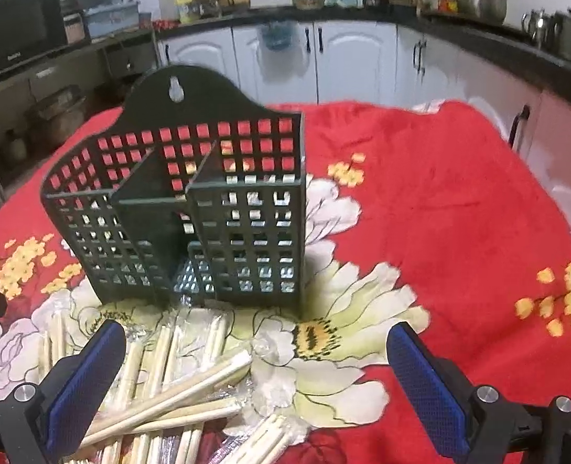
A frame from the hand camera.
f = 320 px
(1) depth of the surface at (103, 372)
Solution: 8.5cm.
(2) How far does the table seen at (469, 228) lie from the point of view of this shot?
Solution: 26.6cm.
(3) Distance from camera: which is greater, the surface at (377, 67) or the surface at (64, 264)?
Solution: The surface at (377, 67).
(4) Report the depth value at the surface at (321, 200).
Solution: 31.4cm.
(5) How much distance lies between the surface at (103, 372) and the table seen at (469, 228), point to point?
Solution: 29.7cm.
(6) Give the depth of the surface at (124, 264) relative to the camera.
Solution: 21.4cm.
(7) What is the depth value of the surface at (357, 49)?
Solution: 136.0cm.
